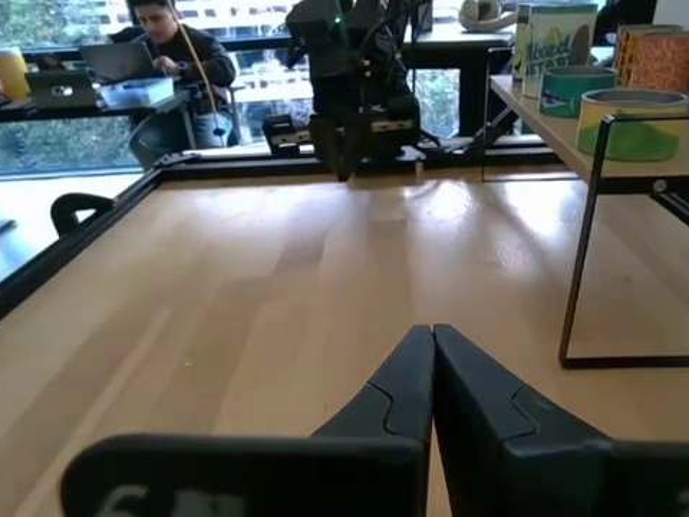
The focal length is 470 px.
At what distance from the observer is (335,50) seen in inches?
20.43

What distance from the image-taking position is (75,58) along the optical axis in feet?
8.191

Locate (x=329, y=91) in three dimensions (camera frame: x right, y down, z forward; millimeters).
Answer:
(-16, -193, 540)

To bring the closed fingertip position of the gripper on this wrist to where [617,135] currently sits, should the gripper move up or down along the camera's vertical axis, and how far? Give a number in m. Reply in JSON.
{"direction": "up", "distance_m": 0.096}

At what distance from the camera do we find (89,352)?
1.320 ft

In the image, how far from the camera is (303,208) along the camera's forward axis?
25.53 inches

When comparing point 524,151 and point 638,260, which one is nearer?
point 638,260

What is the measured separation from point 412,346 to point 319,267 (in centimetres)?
41.1

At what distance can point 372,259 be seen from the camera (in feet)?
1.660

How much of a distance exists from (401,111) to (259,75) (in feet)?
9.650

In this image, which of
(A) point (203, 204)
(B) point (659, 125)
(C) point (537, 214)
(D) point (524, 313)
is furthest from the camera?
(A) point (203, 204)

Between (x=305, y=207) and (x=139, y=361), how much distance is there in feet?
1.073

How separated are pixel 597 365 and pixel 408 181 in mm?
441

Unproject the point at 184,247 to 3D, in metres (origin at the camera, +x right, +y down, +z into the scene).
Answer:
(-0.189, -0.013, 0.570)

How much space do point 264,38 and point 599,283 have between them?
3.186 metres

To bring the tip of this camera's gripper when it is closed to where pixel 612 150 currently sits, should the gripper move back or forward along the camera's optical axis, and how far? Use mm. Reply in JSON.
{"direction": "forward", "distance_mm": 167}

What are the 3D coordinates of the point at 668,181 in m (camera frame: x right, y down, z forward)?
(0.194, -0.046, 0.261)

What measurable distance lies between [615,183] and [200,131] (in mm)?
2680

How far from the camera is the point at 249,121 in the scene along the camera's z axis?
330.3cm

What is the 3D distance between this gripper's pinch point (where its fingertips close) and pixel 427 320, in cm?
29.8

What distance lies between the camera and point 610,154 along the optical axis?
0.908 feet

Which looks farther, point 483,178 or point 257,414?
point 483,178

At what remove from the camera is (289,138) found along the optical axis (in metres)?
0.589

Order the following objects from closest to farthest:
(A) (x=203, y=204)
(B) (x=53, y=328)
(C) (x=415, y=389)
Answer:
(C) (x=415, y=389)
(B) (x=53, y=328)
(A) (x=203, y=204)

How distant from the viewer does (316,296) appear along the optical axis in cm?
44.8

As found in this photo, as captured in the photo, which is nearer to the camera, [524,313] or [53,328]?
[524,313]

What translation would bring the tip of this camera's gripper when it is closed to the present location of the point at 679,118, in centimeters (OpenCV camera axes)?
(16.8, -9.9, 13.5)
